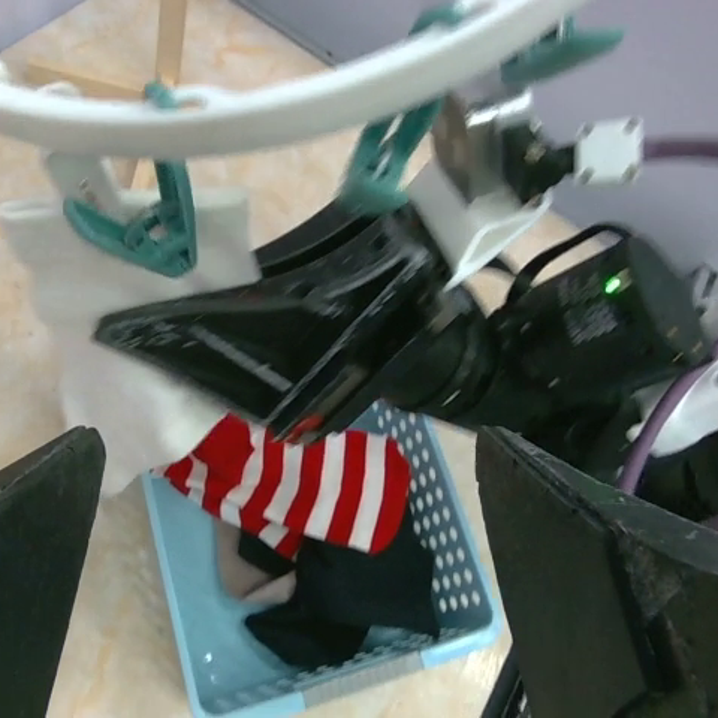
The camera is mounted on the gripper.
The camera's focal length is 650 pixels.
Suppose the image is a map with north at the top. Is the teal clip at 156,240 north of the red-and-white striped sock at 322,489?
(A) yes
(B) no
A
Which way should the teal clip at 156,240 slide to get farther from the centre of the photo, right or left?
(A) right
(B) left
B
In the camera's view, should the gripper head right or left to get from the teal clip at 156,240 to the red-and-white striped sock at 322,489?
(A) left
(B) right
B
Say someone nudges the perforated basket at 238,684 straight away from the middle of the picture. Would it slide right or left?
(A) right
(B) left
B
